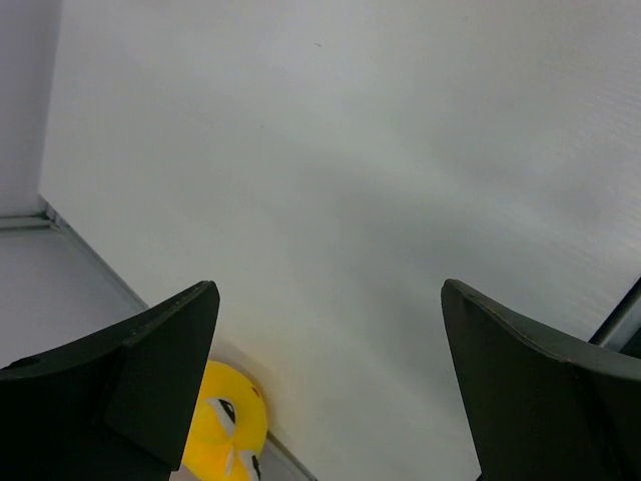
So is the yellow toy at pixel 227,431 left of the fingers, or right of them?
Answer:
Left.
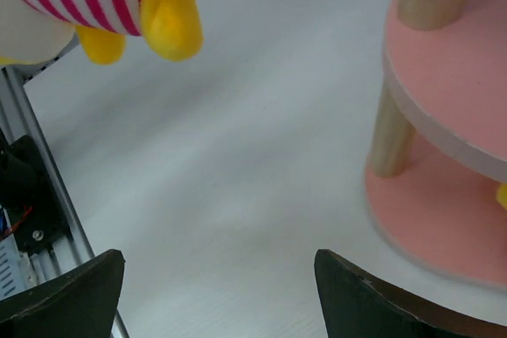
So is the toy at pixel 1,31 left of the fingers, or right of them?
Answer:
Left.
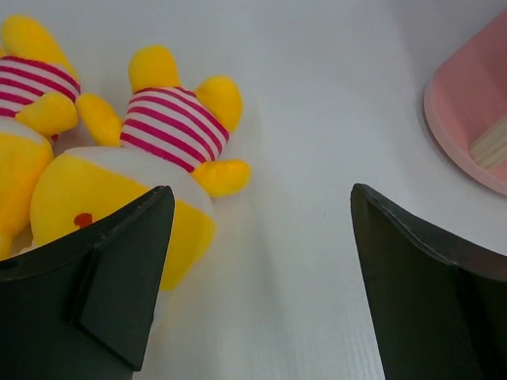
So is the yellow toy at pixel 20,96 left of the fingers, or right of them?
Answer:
Left.
